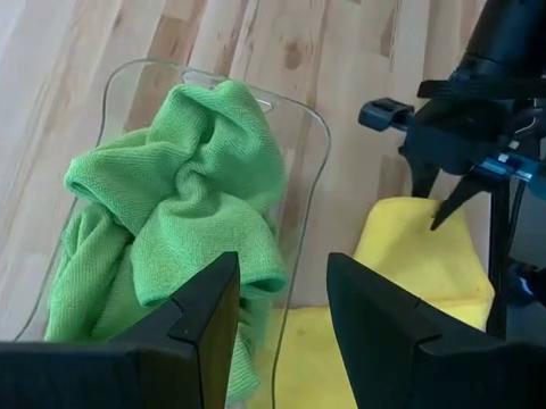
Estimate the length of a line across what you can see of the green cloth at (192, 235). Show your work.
Physical size ≈ 14.1 cm
Edge pixels: (70, 221), (276, 246)
Size in the image = √((276 - 70)² + (246 - 221)²) = 208 px
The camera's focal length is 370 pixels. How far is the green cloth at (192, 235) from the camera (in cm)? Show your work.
Distance from the camera = focal length · physical size / size in the image = 370 · 14.1 / 208 = 25.1 cm
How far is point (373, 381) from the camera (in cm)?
7.6
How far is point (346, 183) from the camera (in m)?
0.39
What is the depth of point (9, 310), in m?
0.31
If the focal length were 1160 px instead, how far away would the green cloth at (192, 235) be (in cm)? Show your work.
Distance from the camera = focal length · physical size / size in the image = 1160 · 14.1 / 208 = 78.6 cm
